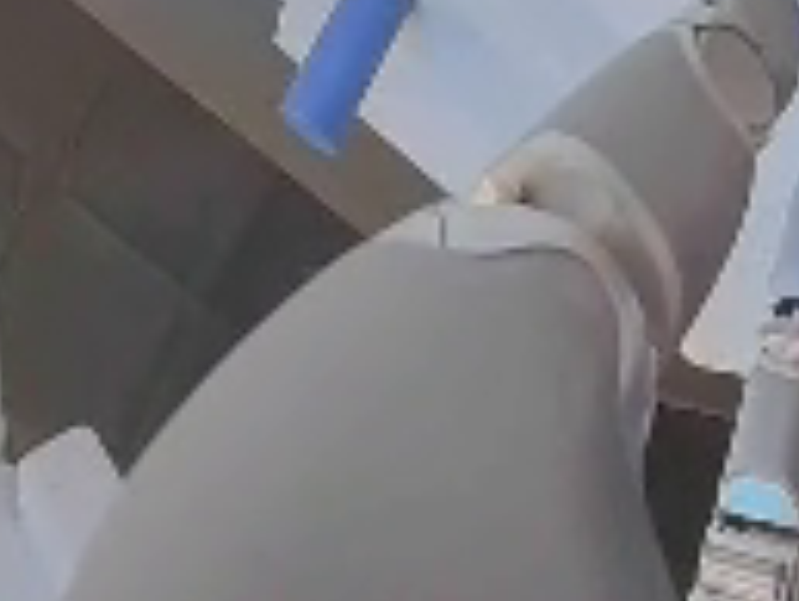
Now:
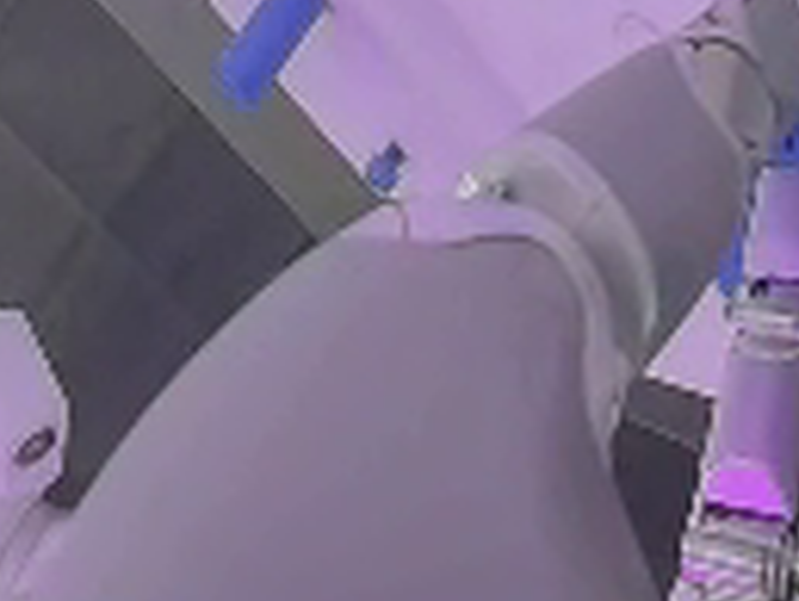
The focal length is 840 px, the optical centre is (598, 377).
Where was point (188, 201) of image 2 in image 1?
[288, 269]
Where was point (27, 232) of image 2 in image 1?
[126, 326]
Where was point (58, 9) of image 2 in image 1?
[136, 96]
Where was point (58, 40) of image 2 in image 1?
[140, 127]
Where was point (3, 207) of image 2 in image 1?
[100, 303]
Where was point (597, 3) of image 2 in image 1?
out of view
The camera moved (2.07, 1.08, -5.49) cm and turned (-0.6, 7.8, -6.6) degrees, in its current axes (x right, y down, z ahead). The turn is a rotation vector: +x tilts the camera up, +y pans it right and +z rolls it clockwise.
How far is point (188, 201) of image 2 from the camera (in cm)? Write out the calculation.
Same point in image 1: (288, 269)
Lens distortion: too large to triangulate
Estimated depth ≈ 112.4 cm
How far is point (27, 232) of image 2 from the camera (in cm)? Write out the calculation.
Same point in image 1: (126, 326)
Lens distortion: too large to triangulate
Estimated depth ≈ 107.2 cm
